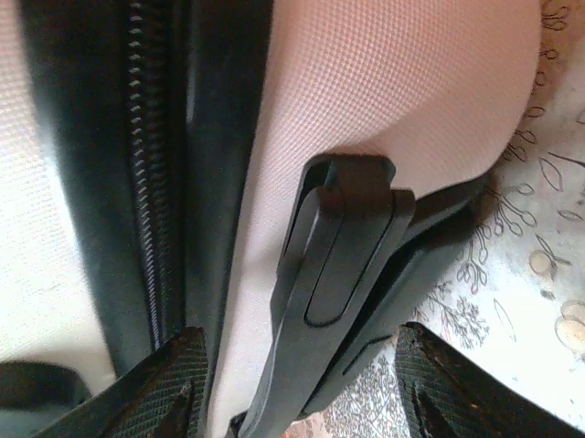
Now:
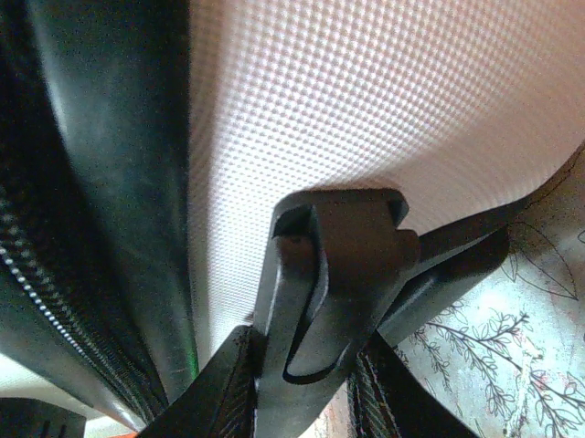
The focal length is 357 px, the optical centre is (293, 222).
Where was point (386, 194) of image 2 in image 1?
moved
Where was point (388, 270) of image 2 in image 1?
moved
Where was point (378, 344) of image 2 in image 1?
on the gripper
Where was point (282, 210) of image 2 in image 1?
moved
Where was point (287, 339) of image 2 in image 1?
on the gripper
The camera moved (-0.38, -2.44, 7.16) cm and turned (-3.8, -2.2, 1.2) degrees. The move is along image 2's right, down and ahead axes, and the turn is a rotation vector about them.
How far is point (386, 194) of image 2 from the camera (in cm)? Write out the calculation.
In image 1: it moved, so can't triangulate
Estimated depth ≈ 6.6 cm
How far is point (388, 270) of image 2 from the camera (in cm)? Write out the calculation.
In image 1: it moved, so can't triangulate
Estimated depth ≈ 6.0 cm
